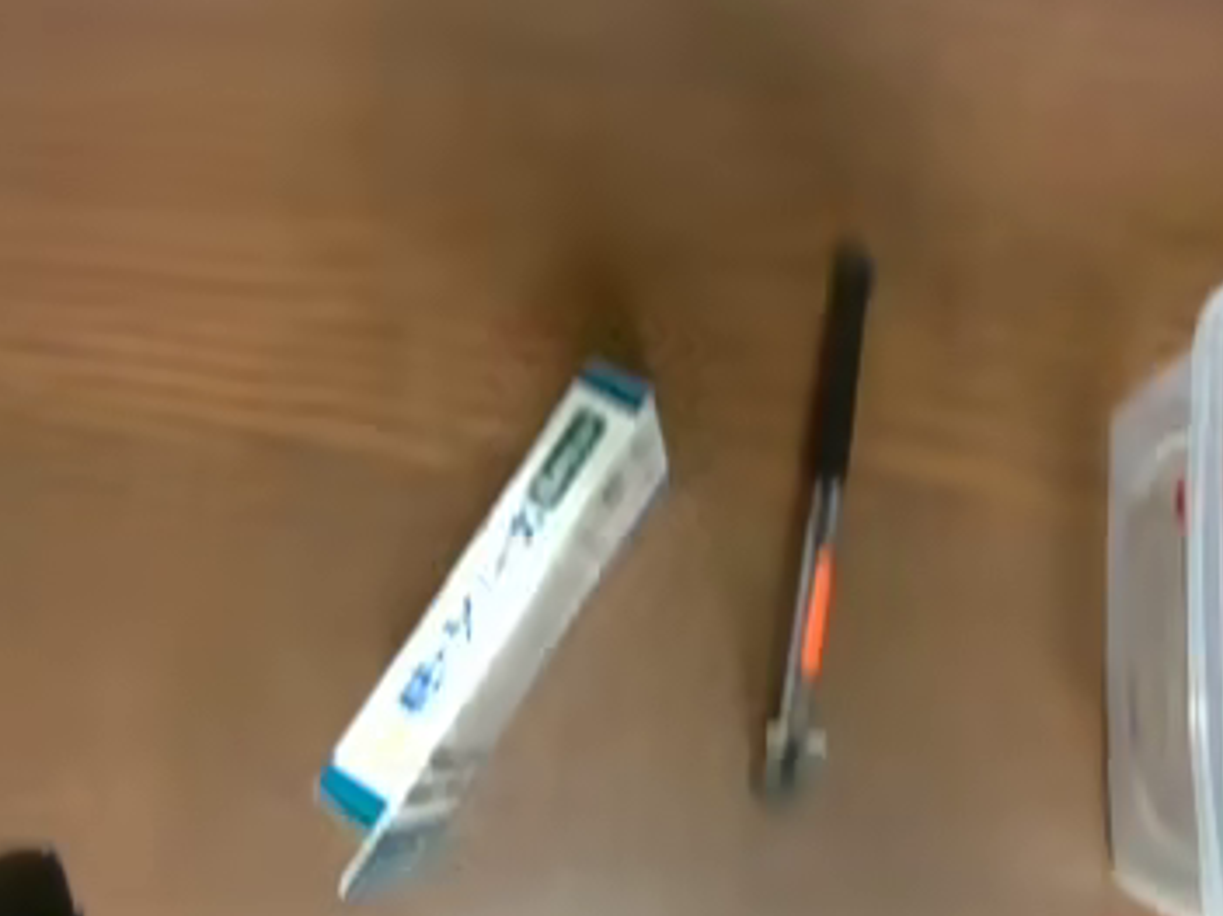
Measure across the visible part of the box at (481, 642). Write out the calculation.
Real span ≈ 13.5 cm
Edge pixels: (363, 831), (645, 383)
Span in pixels = √((645 - 363)² + (831 - 383)²) = 529 px
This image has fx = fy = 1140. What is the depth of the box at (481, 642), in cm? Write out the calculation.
Depth = focal length × real span / span in pixels = 1140 × 13.5 / 529 = 29.1 cm
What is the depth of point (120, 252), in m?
0.387
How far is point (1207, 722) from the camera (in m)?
0.274
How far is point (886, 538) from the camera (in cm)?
38.0
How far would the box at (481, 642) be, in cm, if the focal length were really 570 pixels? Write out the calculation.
Depth = focal length × real span / span in pixels = 570 × 13.5 / 529 = 14.5 cm
